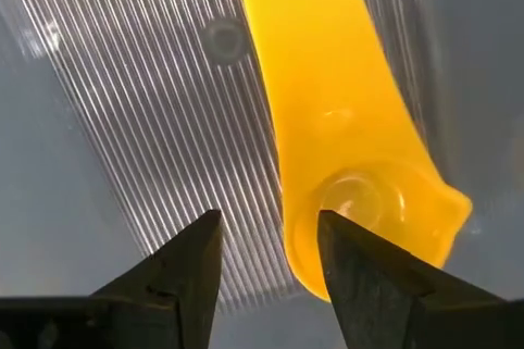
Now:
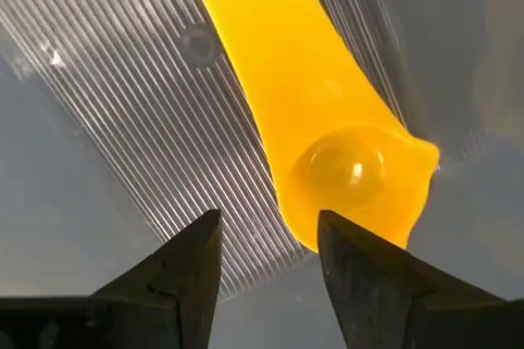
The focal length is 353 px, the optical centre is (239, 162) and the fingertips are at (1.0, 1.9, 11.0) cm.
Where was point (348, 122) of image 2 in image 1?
[378, 154]
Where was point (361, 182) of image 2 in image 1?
[379, 222]
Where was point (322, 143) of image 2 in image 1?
[345, 173]
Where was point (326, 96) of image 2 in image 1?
[359, 122]
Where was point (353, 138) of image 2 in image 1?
[378, 175]
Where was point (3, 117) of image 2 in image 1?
out of view
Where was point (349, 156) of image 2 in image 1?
[370, 192]
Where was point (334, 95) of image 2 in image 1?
[367, 122]
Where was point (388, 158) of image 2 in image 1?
[410, 203]
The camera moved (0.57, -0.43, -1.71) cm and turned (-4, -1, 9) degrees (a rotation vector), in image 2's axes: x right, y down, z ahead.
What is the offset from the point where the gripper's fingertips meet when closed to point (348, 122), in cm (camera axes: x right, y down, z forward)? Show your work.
Match in image 1: (378, 154)
Lens distortion: small
Without the rotation = (378, 154) rotated by (4, 1, -9) degrees = (381, 107)
Parallax in x = 381 - 348 = 33 px
Pixels from centre = 381 - 239 = 142 px
Depth = (focal length · move right - pixels from centre · move ahead) / parallax = (353 · 0.57 - 142 · (-1.71)) / 33 = (201.21 - (-242.82)) / 33 = 444.03 / 33 = 13.5 cm
Right of the camera = (x - centre x) · depth / focal length = (348 - 239) · 13.5 / 353 = 4.2 cm
Down from the camera = (y - centre y) · depth / focal length = (122 - 162) · 13.5 / 353 = -1.5 cm
From the fingertips = (right, down, depth) - fingertips = (4.2, -1.5, 13.5) - (1.0, 1.9, 11.0) = (3.2, -3.4, 2.5) cm
Between the fingers? no
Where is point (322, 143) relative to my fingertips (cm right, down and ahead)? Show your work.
Match in image 1: (345, 173)
Lens distortion: small
Without the rotation = (345, 173) rotated by (4, 1, -9) degrees = (350, 131)
Parallax in x = 350 - 322 = 28 px
Pixels from centre = 350 - 239 = 111 px
Depth = (focal length · move right - pixels from centre · move ahead) / parallax = (353 · 0.57 - 111 · (-1.71)) / 28 = (201.21 - (-189.81)) / 28 = 391.02 / 28 = 14.0 cm
Right of the camera = (x - centre x) · depth / focal length = (322 - 239) · 14.0 / 353 = 3.3 cm
Down from the camera = (y - centre y) · depth / focal length = (143 - 162) · 14.0 / 353 = -0.8 cm
From the fingertips = (right, down, depth) - fingertips = (3.3, -0.8, 14.0) - (1.0, 1.9, 11.0) = (2.3, -2.7, 3.0) cm
Between the fingers? no
